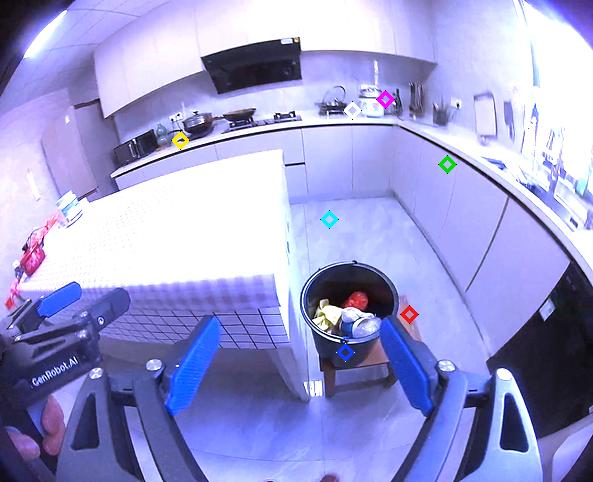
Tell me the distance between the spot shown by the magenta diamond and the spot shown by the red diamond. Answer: 2317 mm.
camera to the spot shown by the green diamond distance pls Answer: 1119 mm.
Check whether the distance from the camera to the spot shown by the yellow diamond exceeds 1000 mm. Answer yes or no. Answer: Yes.
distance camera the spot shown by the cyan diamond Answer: 1997 mm.
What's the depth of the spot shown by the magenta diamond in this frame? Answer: 1908 mm.
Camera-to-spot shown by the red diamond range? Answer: 728 mm.
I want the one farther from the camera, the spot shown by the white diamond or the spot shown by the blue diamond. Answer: The spot shown by the white diamond.
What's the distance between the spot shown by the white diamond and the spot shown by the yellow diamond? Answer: 1836 mm.
